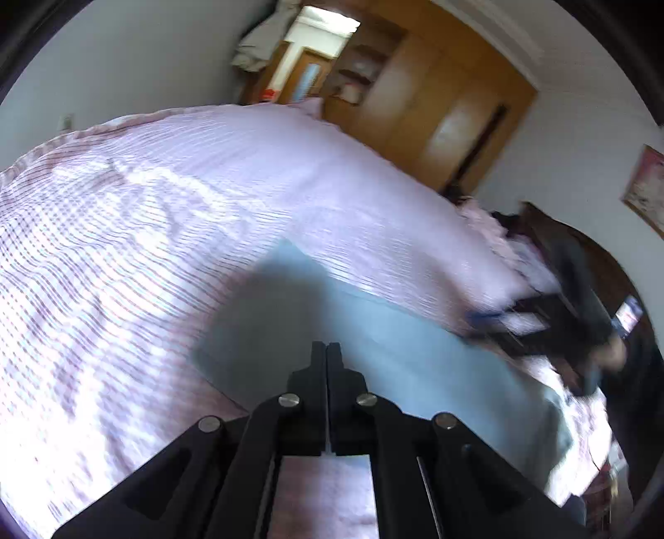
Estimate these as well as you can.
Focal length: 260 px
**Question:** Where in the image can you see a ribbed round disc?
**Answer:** I don't see the ribbed round disc anywhere in the frame.

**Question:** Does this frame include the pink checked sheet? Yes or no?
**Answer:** yes

